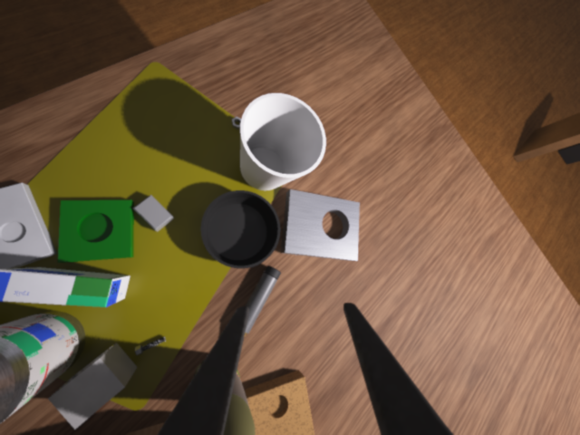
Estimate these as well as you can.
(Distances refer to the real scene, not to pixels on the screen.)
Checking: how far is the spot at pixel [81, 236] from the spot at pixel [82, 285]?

6.7 centimeters.

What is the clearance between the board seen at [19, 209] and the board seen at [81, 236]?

0.5 centimeters.

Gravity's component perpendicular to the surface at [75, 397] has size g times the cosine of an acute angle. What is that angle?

0 degrees.

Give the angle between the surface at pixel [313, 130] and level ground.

82 degrees.

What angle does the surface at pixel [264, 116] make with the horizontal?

82 degrees.

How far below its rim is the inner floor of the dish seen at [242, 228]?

2.9 centimeters.

